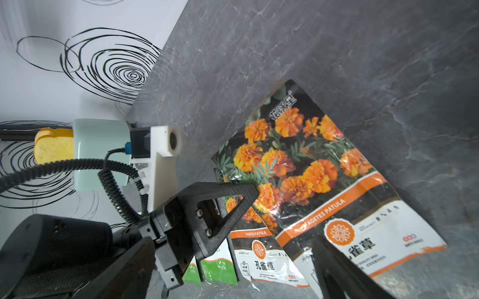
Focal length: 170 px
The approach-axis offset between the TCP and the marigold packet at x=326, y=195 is 5.5 centimeters.
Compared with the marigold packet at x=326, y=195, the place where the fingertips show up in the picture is lower.
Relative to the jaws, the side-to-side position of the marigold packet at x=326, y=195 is 8.2 centimeters right.
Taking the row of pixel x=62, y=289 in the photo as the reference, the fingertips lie above it.
